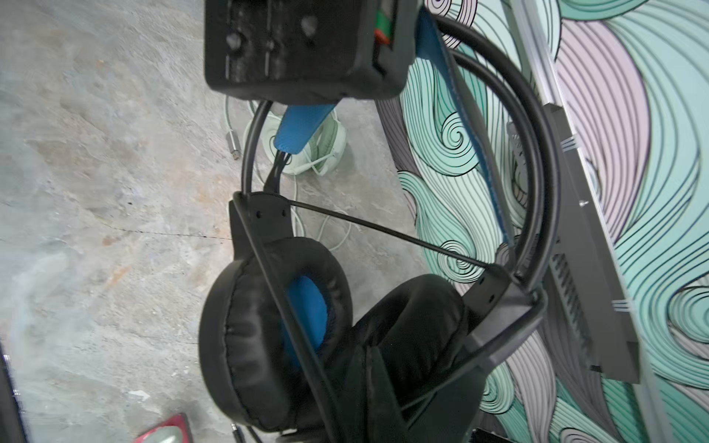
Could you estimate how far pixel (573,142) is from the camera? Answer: Depth: 43.3 cm.
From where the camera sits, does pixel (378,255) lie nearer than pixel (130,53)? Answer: No
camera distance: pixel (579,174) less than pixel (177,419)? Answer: No
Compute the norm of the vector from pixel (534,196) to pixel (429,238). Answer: 62.5 cm or so.
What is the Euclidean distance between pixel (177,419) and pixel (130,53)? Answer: ~49.6 cm
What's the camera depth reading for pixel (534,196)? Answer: 12.1 cm or so.
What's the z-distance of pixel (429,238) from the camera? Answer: About 73.3 cm.
